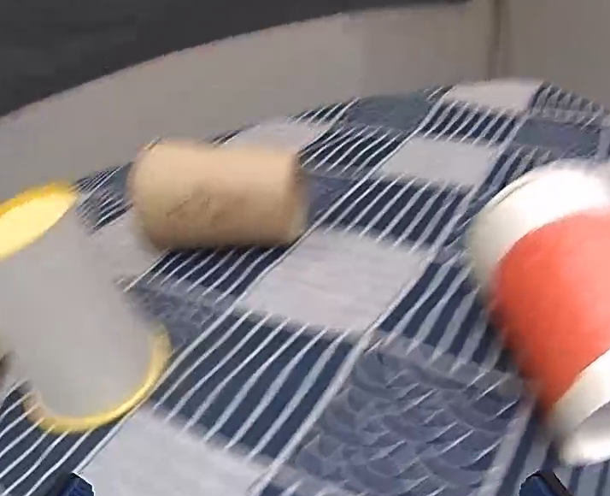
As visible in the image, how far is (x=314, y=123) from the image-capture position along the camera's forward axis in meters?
0.465

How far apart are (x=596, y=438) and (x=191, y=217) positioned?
0.743 ft

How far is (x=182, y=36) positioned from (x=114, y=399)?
0.832m

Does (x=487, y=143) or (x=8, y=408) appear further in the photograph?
(x=487, y=143)

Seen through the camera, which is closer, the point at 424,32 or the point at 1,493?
the point at 1,493

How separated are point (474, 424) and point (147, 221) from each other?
203mm

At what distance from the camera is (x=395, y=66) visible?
0.987 meters

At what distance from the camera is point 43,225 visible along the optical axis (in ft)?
0.609

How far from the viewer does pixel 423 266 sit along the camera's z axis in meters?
0.271

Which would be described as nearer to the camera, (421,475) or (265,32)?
(421,475)

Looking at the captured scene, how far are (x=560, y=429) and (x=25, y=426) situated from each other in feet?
0.774

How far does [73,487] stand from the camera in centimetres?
9.6

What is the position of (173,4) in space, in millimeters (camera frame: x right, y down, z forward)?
(-233, -448, 863)

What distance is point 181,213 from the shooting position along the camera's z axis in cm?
28.6

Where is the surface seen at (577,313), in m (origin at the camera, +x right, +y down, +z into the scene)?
(0.087, 0.018, 0.152)

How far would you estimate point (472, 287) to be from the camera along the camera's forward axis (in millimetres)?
251

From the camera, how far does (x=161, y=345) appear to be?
0.821 ft
